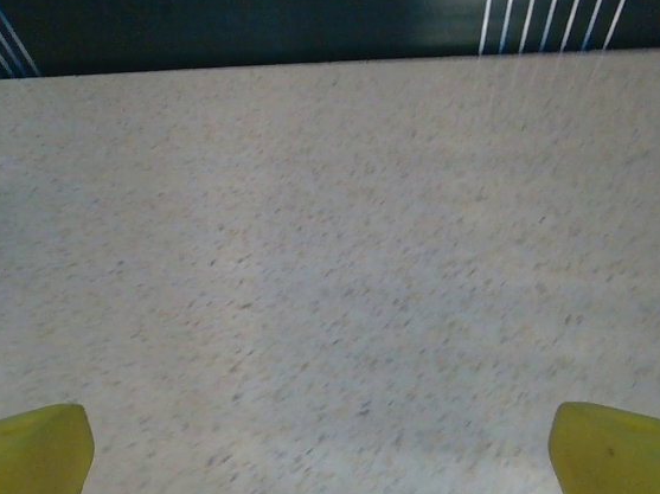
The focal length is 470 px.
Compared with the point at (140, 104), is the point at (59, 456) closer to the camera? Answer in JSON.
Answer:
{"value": true}
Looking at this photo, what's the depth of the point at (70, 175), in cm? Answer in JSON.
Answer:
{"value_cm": 40.6}
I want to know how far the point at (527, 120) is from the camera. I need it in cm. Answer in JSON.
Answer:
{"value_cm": 38.7}
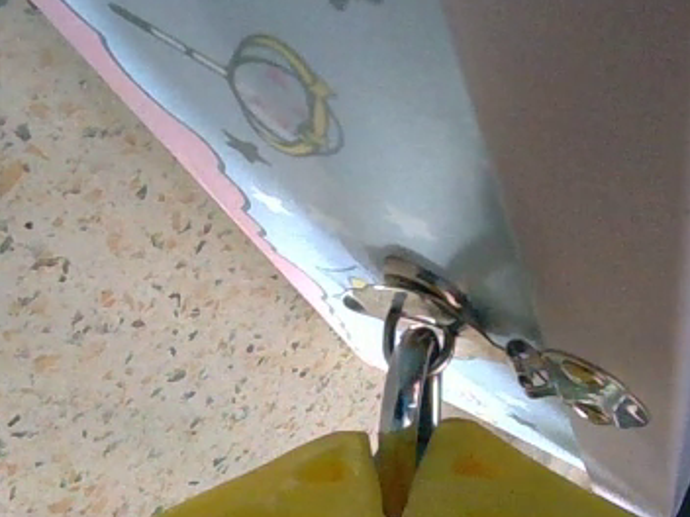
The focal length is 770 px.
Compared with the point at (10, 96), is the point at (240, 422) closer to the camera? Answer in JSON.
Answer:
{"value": false}
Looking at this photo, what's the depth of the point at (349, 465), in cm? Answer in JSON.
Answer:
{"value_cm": 8.2}
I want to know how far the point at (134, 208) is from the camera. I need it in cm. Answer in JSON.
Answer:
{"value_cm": 13.5}
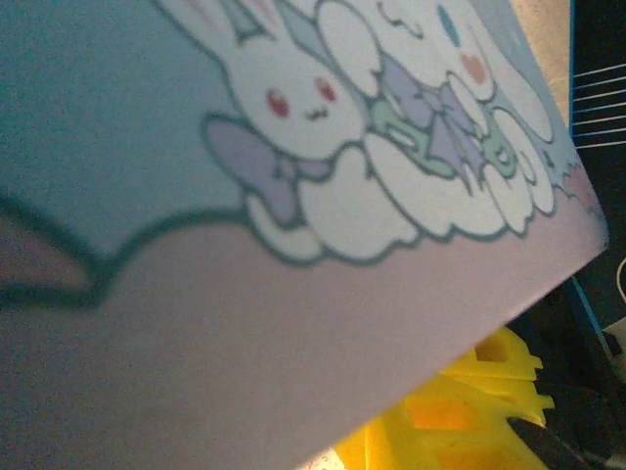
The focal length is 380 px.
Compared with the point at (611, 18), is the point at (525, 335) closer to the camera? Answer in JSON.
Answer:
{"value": true}
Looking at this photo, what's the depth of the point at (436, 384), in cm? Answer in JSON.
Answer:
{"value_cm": 7.3}
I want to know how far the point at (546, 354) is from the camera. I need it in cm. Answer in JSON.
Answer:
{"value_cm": 11.7}
